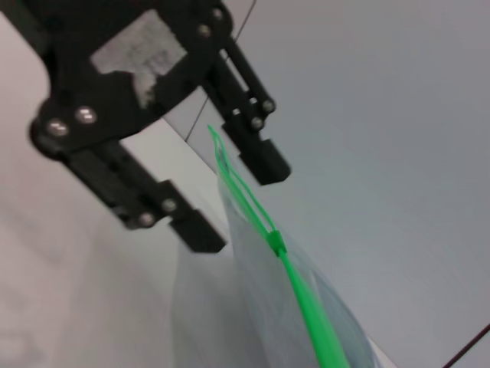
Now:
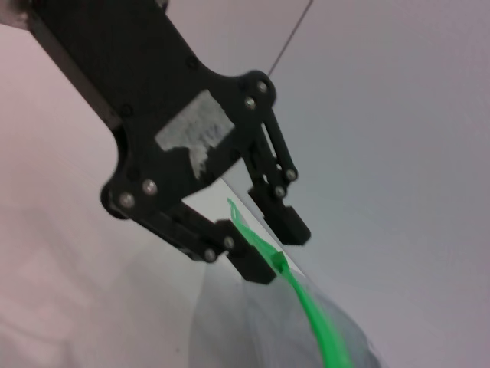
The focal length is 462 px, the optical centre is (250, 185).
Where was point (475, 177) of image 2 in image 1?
[443, 129]
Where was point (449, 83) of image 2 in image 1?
[415, 36]
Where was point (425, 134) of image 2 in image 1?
[394, 89]
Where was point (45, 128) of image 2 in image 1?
[10, 99]
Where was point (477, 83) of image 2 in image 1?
[443, 34]
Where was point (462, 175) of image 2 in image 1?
[431, 128]
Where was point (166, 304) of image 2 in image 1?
[142, 266]
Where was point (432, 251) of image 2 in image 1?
[404, 204]
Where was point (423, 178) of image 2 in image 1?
[394, 133]
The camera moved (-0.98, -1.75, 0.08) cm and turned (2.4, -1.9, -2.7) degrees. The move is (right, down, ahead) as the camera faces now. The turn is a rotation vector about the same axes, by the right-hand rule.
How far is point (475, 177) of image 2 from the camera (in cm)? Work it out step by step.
Match in image 1: (443, 129)
Lens distortion: small
With the camera's turn undone = (443, 129) rotated by (-2.4, 1.9, 2.7) degrees = (462, 157)
Disparity in y = 157 - 177 = -20 px
Pixels from centre = 157 - 185 = -28 px
Depth = (focal length · move down - pixels from centre · move ahead) / disparity = (462 · (-1.75) - (-28) · 0.08) / (-20) = (-808.5 - (-2.24)) / (-20) = -806.26 / (-20) = 40.3 cm
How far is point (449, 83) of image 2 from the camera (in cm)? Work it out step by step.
Match in image 1: (415, 36)
Lens distortion: small
With the camera's turn undone = (415, 36) rotated by (-2.4, 1.9, 2.7) degrees = (437, 64)
Disparity in y = 64 - 83 = -19 px
Pixels from centre = 64 - 185 = -121 px
Depth = (focal length · move down - pixels from centre · move ahead) / disparity = (462 · (-1.75) - (-121) · 0.08) / (-19) = (-808.5 - (-9.68)) / (-19) = -798.82 / (-19) = 42.0 cm
